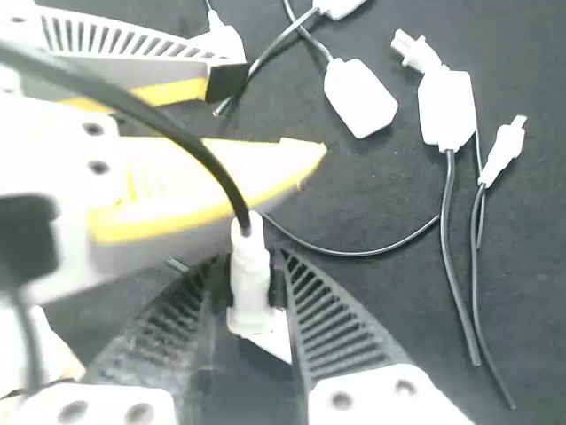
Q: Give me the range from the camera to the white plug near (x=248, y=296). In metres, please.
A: 0.118
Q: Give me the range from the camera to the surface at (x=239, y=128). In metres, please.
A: 0.283
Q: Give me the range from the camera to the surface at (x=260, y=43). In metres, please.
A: 0.313
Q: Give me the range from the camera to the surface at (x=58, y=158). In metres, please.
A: 0.074
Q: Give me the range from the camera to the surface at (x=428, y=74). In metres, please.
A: 0.283
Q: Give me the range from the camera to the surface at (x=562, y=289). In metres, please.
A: 0.232
